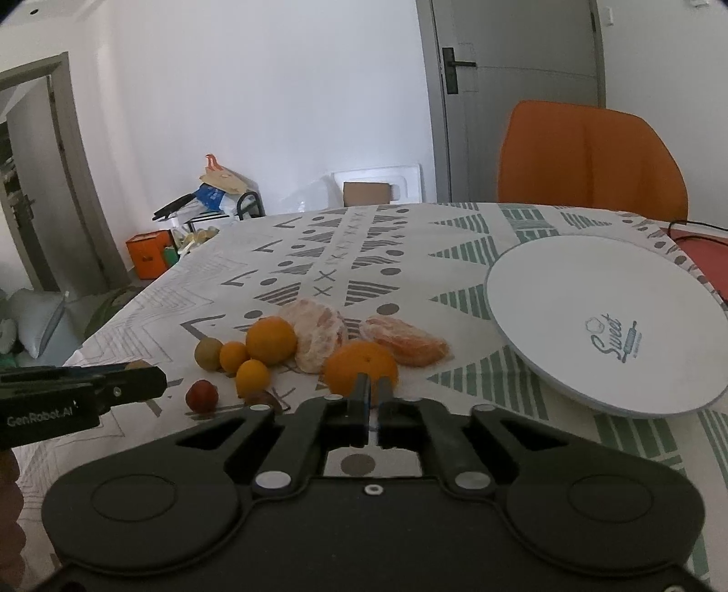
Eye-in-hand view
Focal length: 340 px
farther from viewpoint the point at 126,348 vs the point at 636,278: point at 126,348
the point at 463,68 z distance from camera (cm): 128.0
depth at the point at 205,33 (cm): 133.3
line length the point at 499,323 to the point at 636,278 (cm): 17.1
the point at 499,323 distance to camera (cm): 19.7
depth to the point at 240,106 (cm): 158.5
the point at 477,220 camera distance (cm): 42.2
